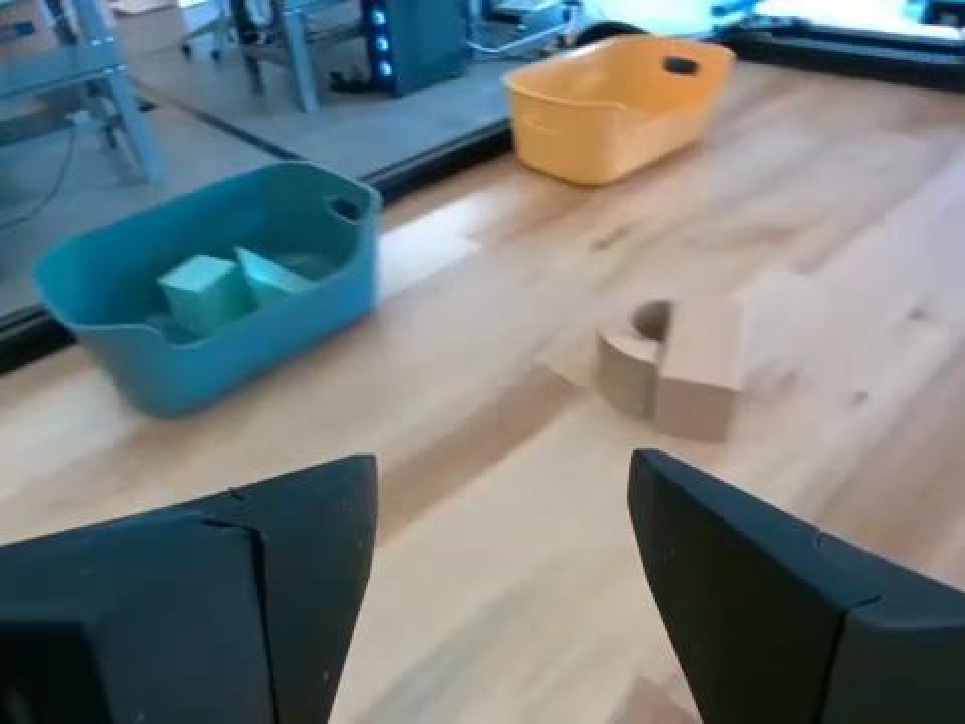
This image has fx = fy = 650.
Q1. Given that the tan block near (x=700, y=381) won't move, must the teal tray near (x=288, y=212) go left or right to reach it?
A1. right

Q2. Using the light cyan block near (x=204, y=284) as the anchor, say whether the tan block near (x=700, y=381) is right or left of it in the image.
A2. right

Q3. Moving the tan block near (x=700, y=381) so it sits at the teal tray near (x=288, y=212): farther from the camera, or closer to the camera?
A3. farther

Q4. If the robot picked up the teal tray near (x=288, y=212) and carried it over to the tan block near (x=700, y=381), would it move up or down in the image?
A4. down

